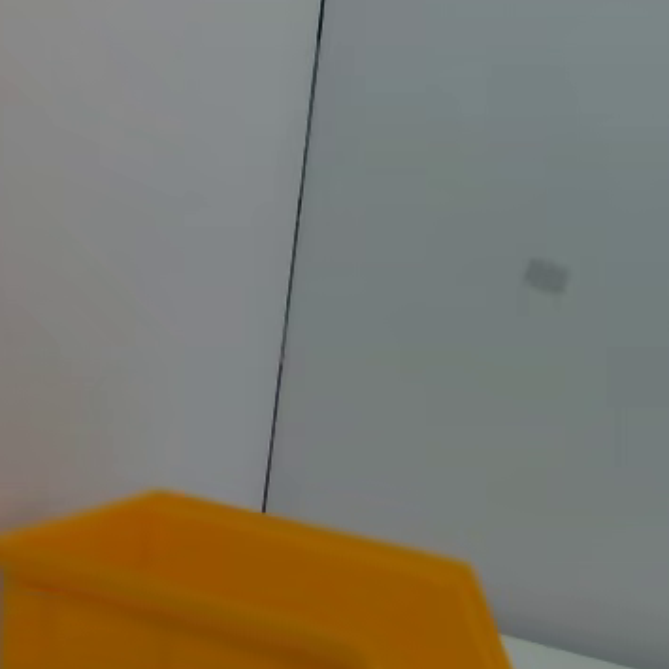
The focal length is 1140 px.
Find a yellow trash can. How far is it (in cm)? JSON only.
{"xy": [251, 637], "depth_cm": 45.2}
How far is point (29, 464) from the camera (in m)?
0.614
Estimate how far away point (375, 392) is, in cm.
88.6
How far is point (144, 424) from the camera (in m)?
0.724
